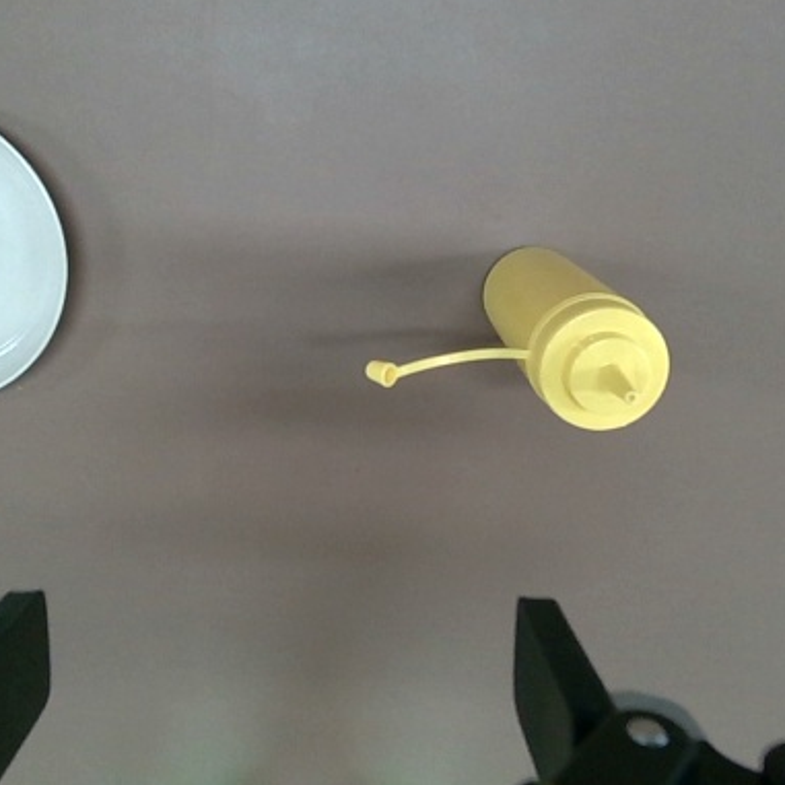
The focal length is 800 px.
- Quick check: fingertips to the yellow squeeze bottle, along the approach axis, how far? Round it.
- Around 20 centimetres forward.
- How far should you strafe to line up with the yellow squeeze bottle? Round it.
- 12 centimetres to the right, roughly.
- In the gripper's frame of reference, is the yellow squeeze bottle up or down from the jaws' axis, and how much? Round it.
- Moving 3 centimetres up aligns it.
